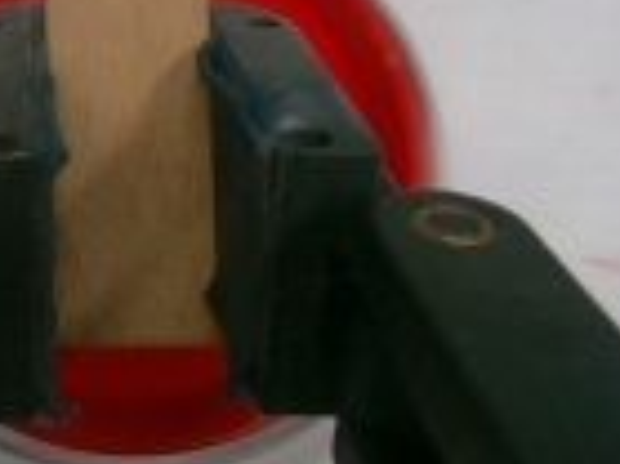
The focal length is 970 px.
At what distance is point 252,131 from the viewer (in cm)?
8.6

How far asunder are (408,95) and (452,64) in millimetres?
20

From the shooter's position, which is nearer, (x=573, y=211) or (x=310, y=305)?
(x=310, y=305)

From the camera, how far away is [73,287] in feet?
0.319

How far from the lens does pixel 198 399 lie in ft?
0.395

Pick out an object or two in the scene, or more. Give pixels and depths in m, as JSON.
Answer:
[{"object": "small pale wooden block", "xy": [131, 149], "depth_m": 0.097}]

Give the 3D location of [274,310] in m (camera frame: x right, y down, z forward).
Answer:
(-0.003, 0.007, 0.087)

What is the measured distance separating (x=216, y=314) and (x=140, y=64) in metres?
0.027

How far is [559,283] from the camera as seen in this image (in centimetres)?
7.9

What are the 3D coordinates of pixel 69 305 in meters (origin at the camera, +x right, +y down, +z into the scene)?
(-0.024, 0.008, 0.097)

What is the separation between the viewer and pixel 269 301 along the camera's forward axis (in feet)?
0.285

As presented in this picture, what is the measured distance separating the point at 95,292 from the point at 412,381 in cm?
3.7

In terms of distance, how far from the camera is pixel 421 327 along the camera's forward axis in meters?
0.074

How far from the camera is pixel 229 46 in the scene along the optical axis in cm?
9.6

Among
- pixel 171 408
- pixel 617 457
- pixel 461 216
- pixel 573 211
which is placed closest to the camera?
pixel 617 457

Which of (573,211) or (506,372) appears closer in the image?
(506,372)

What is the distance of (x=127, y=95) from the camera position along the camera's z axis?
0.097 m
